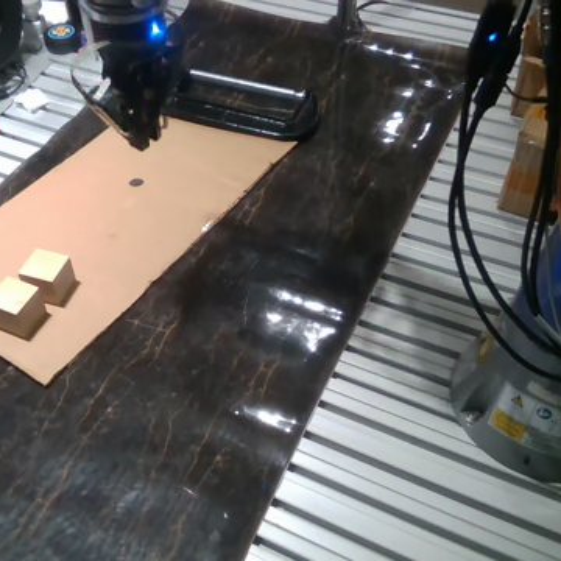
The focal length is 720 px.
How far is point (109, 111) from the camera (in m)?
0.755
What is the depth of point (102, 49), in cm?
72.6
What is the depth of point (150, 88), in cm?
79.6
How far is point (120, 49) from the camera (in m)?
0.714
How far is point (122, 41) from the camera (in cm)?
70.7
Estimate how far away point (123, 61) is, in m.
0.725
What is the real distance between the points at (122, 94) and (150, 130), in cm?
9.3
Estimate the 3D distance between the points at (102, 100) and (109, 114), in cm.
2.0
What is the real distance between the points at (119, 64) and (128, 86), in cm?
3.6
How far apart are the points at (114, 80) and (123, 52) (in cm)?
3.6
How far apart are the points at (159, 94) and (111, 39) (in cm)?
10.6
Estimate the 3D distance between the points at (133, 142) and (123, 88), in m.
0.079
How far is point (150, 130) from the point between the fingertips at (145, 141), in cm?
1.5
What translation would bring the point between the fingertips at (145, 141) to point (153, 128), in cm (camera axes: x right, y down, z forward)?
1.0, -1.4, -0.4
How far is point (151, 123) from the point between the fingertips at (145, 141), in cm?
2.2
